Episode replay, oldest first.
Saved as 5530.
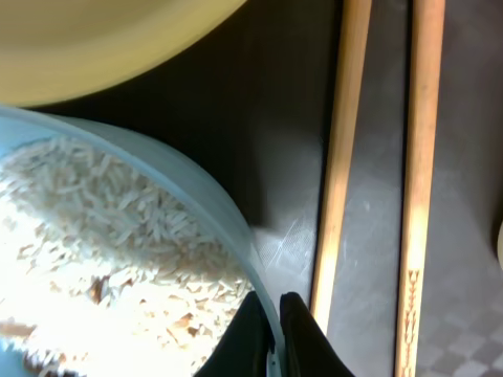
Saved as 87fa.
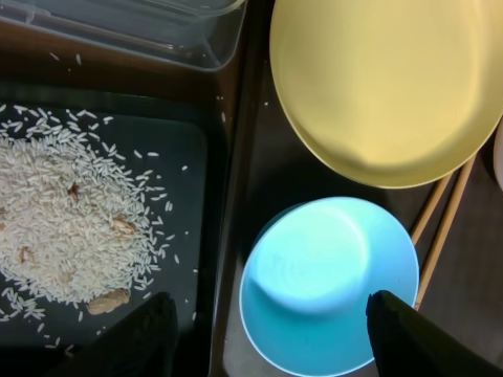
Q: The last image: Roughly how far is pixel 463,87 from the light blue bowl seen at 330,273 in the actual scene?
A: approx. 6.9 inches
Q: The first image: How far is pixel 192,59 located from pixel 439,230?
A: approx. 3.8 inches
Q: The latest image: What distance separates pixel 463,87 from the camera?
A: approx. 9.8 inches
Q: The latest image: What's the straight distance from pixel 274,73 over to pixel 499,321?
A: approx. 11.7 inches
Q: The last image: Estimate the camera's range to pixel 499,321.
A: approx. 11.6 inches
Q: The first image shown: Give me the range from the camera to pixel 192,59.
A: approx. 3.7 inches
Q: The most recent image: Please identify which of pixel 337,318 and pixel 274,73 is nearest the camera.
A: pixel 274,73
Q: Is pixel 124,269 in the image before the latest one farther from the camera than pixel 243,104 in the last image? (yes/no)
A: no
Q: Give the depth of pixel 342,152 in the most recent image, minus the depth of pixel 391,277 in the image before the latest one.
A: 4.9 inches
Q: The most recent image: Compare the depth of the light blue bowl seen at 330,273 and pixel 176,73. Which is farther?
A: the light blue bowl seen at 330,273
